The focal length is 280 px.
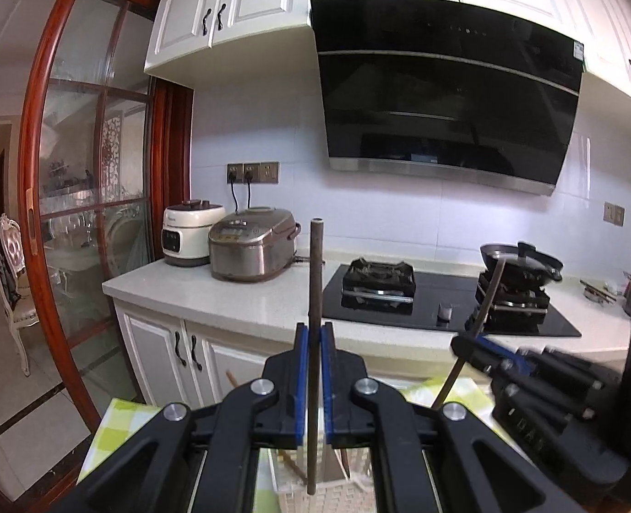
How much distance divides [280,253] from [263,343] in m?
0.352

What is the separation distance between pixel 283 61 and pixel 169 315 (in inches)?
39.40

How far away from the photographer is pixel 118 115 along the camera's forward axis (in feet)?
2.952

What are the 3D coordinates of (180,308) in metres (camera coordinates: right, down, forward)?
(-0.376, 0.143, 0.714)

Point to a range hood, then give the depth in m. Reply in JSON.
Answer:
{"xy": [448, 94], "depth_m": 0.701}

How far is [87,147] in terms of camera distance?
2.572 ft

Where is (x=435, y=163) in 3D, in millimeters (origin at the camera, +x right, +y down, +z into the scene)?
(416, -326, 886)

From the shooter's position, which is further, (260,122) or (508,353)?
(260,122)

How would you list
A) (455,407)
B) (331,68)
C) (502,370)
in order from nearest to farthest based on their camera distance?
(455,407)
(502,370)
(331,68)

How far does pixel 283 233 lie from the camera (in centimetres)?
94.8

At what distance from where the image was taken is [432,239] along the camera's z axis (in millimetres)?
1063

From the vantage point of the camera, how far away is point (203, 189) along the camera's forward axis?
1.275 meters

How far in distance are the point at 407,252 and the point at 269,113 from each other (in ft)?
2.726

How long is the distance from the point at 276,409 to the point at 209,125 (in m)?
1.400

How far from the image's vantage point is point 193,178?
1.278 meters

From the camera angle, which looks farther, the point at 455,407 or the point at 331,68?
the point at 331,68

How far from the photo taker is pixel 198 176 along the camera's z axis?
1269mm

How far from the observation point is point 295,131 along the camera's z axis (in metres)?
1.101
